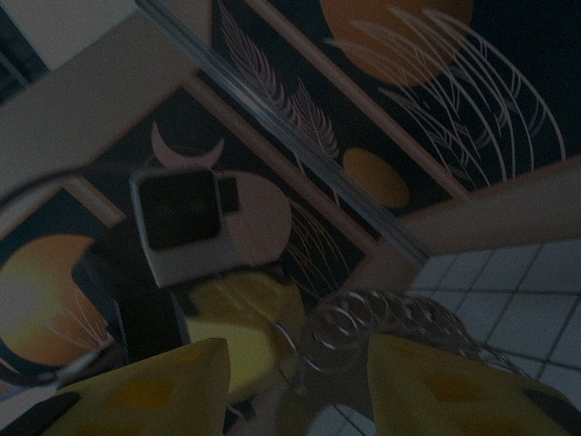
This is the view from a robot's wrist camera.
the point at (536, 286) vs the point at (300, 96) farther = the point at (300, 96)
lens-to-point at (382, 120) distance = 0.642 meters
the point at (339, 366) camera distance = 0.126 meters
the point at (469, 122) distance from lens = 0.518 meters
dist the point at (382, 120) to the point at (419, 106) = 0.091 meters
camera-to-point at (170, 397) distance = 0.063 meters
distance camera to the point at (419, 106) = 0.559 meters
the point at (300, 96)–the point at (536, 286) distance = 0.544 meters
